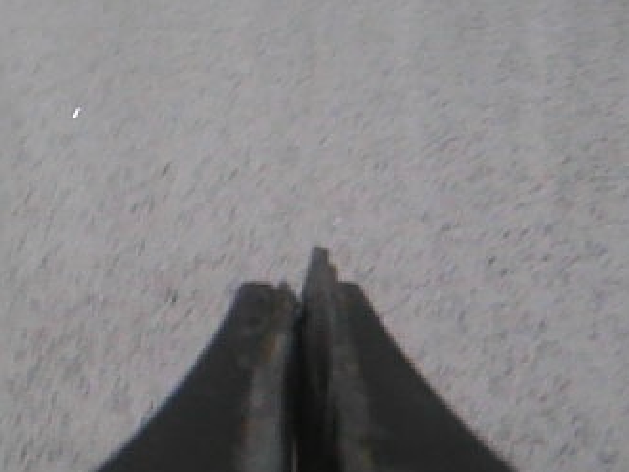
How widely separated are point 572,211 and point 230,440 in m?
0.294

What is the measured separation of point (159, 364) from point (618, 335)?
14.2 centimetres

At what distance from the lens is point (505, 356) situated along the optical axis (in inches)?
11.44

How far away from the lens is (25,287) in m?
0.333

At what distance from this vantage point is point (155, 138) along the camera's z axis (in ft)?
1.386

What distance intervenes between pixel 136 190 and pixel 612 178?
0.626 ft

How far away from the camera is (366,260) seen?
334mm

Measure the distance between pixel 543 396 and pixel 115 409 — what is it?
123mm

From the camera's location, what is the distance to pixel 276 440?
3.17 inches

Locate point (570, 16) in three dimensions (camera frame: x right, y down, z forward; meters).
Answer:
(0.143, -0.122, 0.516)

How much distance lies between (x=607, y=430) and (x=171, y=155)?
0.723ft

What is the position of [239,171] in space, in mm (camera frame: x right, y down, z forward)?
(-31, -27, 393)

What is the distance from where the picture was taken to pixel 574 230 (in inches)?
13.52

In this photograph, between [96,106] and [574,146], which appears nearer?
[574,146]

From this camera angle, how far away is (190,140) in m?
0.418

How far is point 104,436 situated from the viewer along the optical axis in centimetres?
27.2

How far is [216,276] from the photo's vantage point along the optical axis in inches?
13.05

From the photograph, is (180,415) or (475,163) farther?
(475,163)

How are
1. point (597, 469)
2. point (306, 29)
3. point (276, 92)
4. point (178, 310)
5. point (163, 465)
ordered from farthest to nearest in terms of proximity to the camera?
point (306, 29), point (276, 92), point (178, 310), point (597, 469), point (163, 465)

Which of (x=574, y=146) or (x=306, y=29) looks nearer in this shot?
(x=574, y=146)

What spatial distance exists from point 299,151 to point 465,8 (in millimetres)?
189

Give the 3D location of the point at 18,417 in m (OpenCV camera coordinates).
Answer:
(-0.086, 0.052, 0.281)

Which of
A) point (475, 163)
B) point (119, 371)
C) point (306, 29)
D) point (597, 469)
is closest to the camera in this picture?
point (597, 469)
